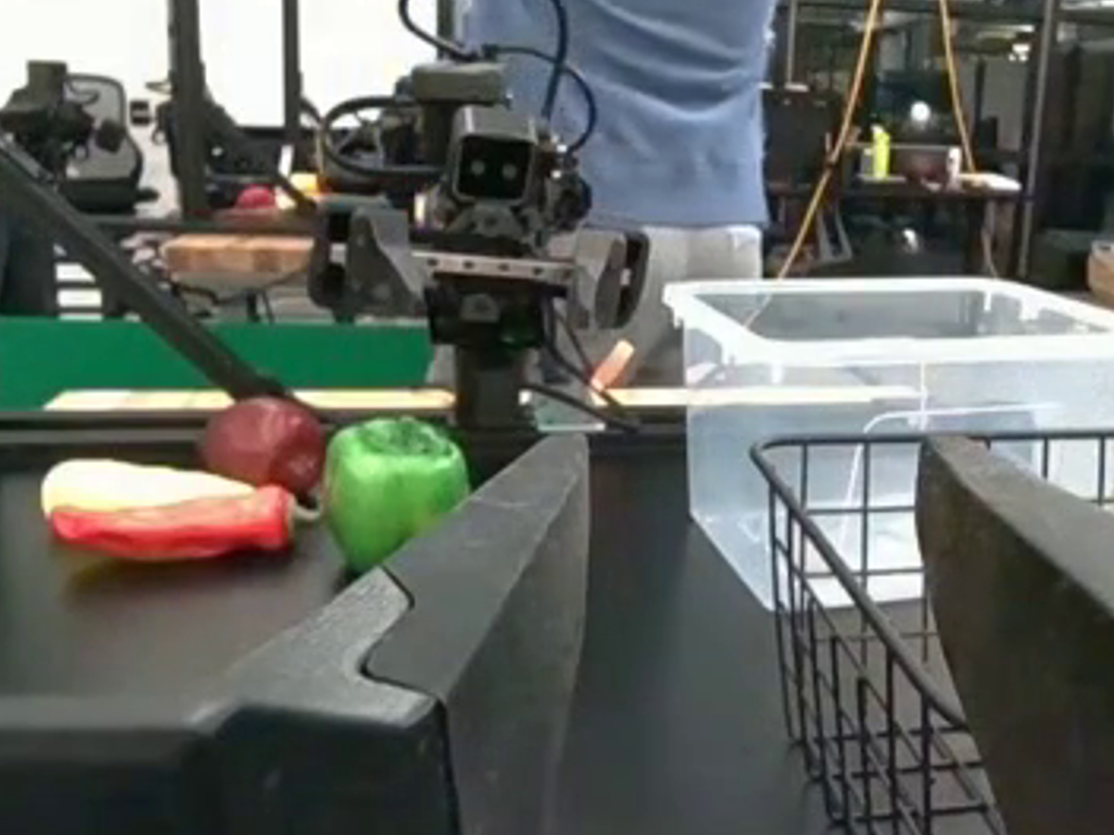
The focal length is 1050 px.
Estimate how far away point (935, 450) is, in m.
0.101
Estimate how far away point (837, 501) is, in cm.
52.4
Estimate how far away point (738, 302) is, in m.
0.651
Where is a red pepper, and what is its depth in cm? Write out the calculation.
Location: (213, 526)
Endpoints: (59, 539), (289, 518)
Apparent size = sqrt((289 - 59)^2 + (539 - 518)^2) = 231 px
Physical size: about 11.8 cm
Distance from the camera = focal length * physical size / apparent size = 1050 * 11.8 / 231 = 53.6 cm
